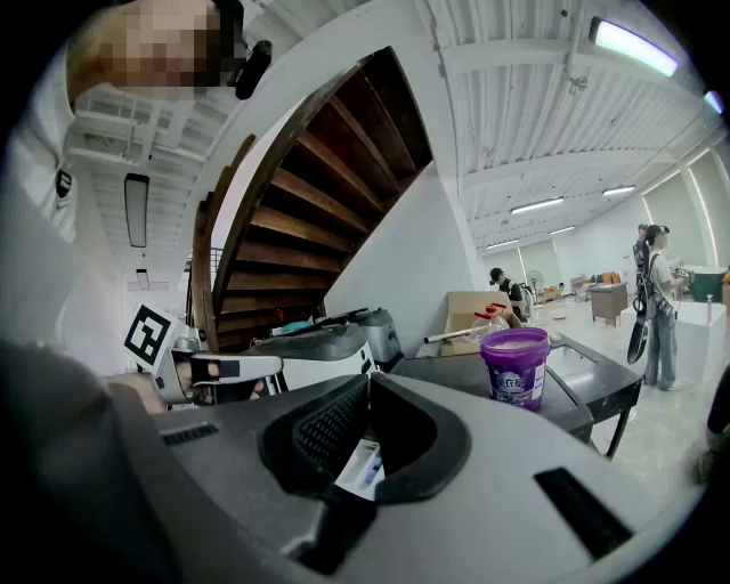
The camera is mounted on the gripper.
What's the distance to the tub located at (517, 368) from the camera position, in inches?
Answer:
10.8 in
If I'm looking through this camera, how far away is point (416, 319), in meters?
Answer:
1.751 m
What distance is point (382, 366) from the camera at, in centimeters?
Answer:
129.4 cm
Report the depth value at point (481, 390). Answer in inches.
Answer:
16.1 in
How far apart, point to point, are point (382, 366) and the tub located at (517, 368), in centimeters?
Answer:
112.8 cm
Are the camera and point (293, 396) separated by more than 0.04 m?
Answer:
Yes
